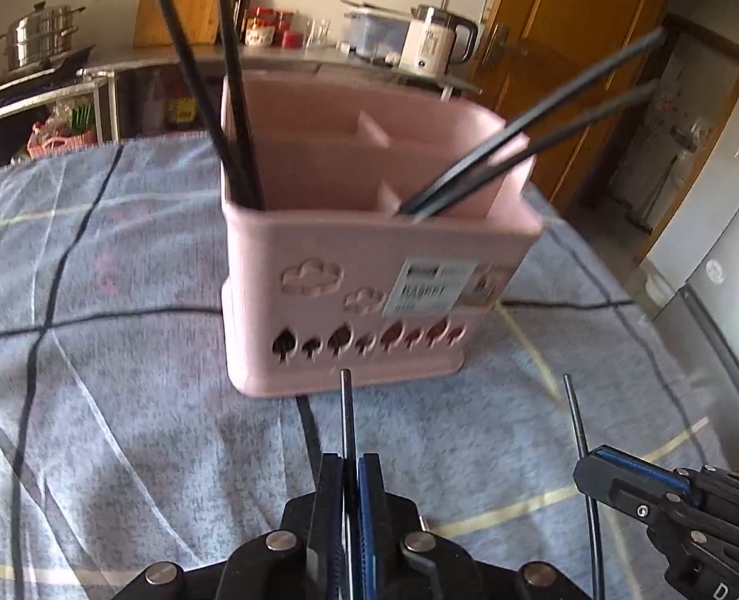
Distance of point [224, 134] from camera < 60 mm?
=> no
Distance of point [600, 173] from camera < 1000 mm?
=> no
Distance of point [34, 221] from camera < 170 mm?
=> no
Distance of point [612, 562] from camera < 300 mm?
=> yes
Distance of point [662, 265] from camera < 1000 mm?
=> no
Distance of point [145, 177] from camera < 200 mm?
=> no
